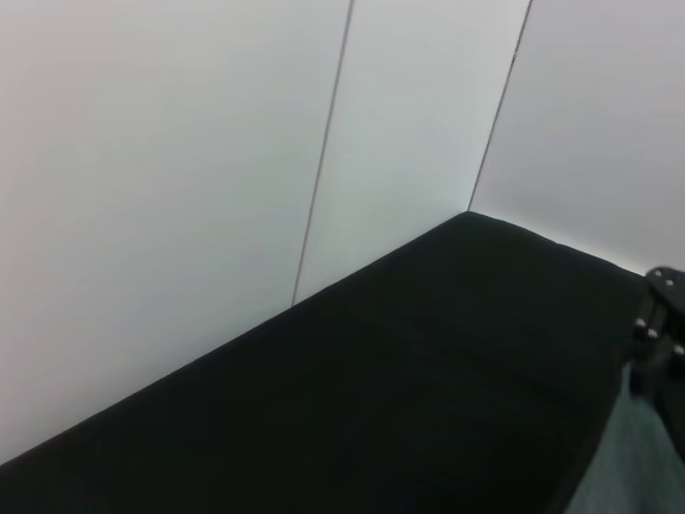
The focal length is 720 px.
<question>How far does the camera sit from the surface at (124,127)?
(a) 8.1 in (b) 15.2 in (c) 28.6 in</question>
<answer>b</answer>
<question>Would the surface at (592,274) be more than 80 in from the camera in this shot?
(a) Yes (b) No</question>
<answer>b</answer>
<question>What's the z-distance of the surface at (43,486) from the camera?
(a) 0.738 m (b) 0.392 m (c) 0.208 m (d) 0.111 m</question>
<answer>b</answer>
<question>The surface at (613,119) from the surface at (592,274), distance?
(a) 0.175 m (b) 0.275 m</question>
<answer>a</answer>
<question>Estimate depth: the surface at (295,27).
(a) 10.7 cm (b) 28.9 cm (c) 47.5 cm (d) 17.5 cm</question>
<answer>c</answer>
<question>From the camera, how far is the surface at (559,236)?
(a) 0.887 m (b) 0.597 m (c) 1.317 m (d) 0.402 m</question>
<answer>a</answer>
